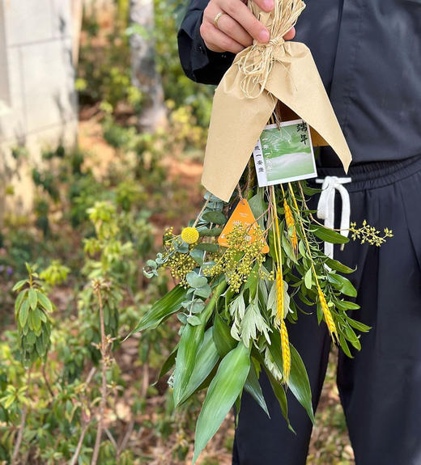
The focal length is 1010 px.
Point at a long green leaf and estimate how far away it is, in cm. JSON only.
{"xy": [295, 374], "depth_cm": 127.5}
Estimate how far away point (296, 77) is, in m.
1.224
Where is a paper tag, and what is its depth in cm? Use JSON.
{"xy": [284, 154], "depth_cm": 125.3}
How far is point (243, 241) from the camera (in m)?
1.190
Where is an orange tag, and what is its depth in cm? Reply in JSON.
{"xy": [243, 219], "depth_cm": 124.1}
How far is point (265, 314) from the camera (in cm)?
123.2
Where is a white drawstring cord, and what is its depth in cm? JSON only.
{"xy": [329, 206], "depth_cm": 135.8}
